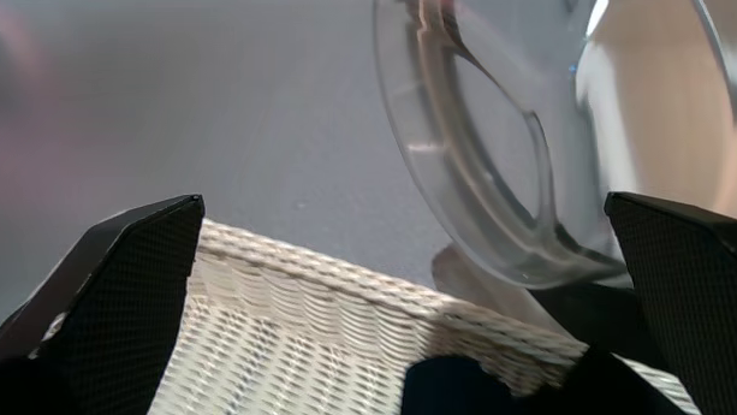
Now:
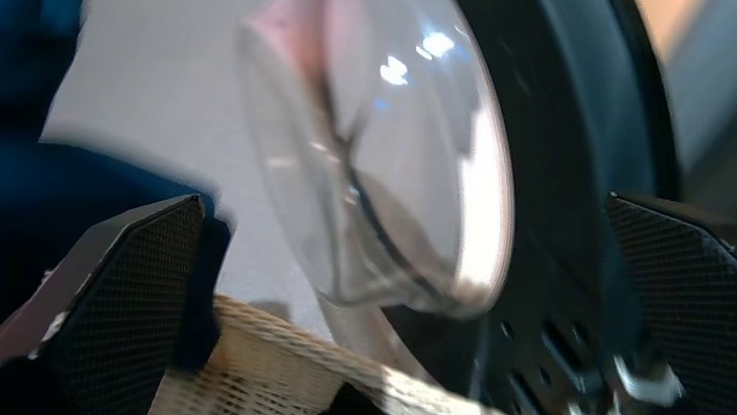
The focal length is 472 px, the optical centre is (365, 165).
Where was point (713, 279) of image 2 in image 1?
on the gripper
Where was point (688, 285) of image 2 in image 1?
on the gripper
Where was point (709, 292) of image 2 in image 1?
on the gripper
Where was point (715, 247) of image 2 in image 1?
on the gripper
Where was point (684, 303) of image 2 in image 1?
on the gripper
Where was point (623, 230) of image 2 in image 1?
on the gripper
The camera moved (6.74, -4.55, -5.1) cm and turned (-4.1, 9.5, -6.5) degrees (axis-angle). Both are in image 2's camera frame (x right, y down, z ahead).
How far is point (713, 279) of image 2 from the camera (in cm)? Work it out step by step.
In image 1: it moves with the camera, so can't triangulate
Depth ≈ 7.5 cm
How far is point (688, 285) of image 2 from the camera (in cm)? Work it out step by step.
In image 1: it moves with the camera, so can't triangulate
Depth ≈ 8.0 cm
